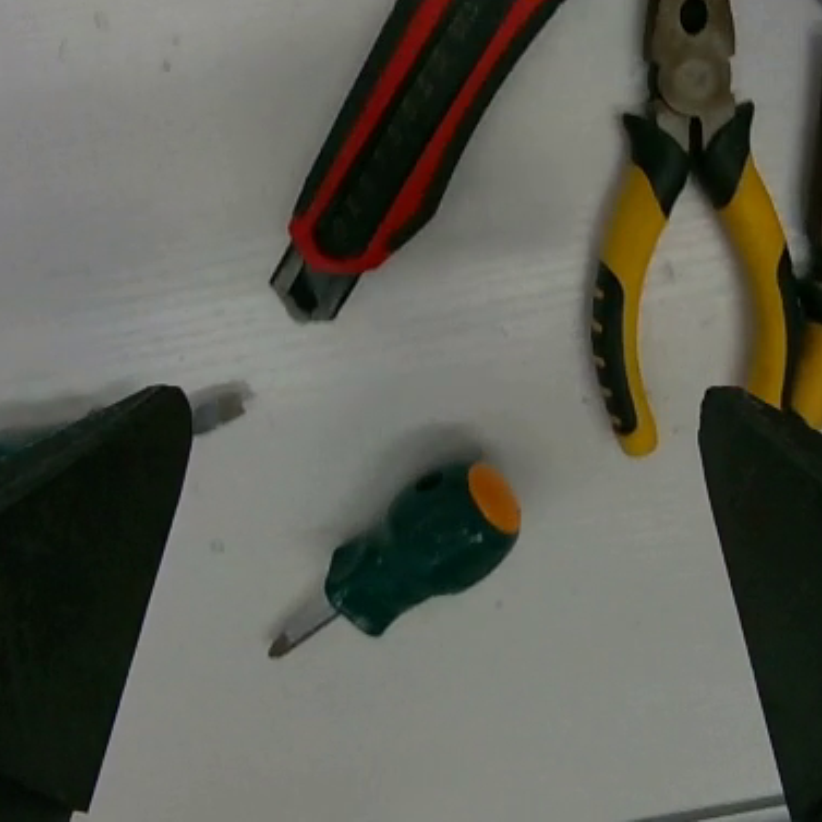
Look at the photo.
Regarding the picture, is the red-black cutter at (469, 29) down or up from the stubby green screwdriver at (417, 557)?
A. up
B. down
A
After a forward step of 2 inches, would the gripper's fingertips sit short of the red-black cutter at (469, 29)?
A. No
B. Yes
B
